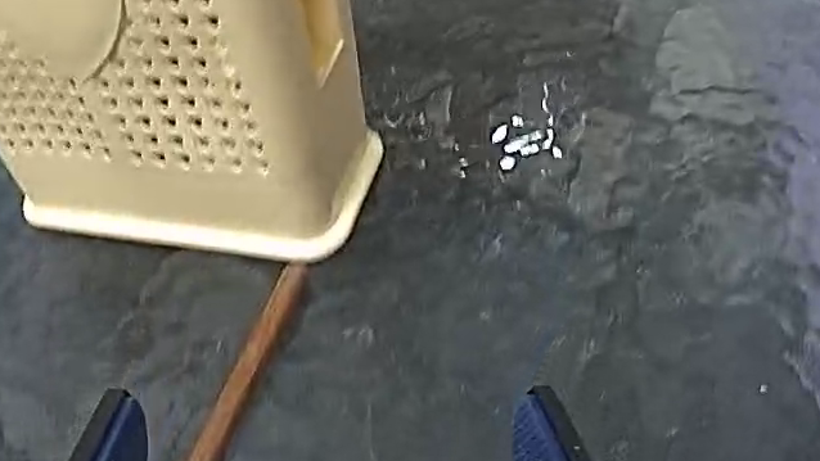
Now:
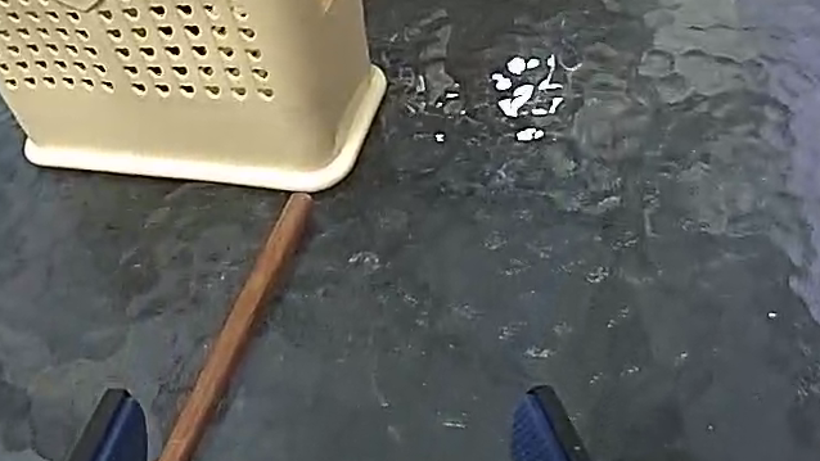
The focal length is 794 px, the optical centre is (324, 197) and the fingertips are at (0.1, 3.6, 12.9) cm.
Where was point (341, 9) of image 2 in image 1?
[337, 79]
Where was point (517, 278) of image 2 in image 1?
[510, 350]
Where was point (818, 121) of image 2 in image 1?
[813, 186]
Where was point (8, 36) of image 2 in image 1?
[6, 100]
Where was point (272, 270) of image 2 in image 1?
[268, 340]
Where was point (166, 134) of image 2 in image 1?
[163, 201]
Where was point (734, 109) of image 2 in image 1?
[730, 176]
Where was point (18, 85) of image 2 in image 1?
[16, 147]
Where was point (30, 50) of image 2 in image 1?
[28, 114]
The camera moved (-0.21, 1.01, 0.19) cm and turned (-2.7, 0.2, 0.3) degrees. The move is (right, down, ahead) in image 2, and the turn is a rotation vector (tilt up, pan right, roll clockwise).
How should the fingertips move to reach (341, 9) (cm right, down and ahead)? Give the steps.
Match in image 1: (337, 79)
Lens distortion: too large to triangulate
Depth by eye ~ 23.9 cm
Right of the camera = (x - centre x) * depth / focal length = (341 - 324) * 23.9 / 794 = 0.5 cm
Down from the camera = (y - centre y) * depth / focal length = (9 - 197) * 23.9 / 794 = -5.7 cm
From the fingertips = (right, down, depth) - fingertips = (0.5, -5.7, 23.9) - (0.1, 3.6, 12.9) = (0.4, -9.3, 11.0) cm
Would the fingertips close on that exact spot? no
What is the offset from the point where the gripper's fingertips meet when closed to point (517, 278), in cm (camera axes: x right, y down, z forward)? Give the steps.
Match in image 1: (510, 350)
Lens distortion: too large to triangulate
Depth by eye ~ 21.6 cm
Right of the camera = (x - centre x) * depth / focal length = (517 - 324) * 21.6 / 794 = 5.3 cm
Down from the camera = (y - centre y) * depth / focal length = (278 - 197) * 21.6 / 794 = 2.2 cm
From the fingertips = (right, down, depth) - fingertips = (5.3, 2.2, 21.6) - (0.1, 3.6, 12.9) = (5.2, -1.4, 8.7) cm
Would the fingertips close on that exact spot? no
